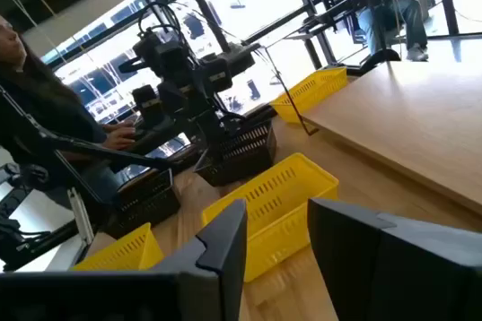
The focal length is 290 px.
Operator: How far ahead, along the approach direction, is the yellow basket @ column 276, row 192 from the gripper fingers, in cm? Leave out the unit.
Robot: 26.9
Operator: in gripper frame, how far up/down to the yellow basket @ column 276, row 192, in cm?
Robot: 12.8 down
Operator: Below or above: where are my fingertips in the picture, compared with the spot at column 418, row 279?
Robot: above
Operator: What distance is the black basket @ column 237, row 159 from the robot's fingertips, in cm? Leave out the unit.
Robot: 42.0
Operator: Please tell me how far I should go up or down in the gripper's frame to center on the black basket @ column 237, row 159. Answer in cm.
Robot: 12.7 down
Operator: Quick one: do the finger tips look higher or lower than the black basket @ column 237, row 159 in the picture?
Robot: lower
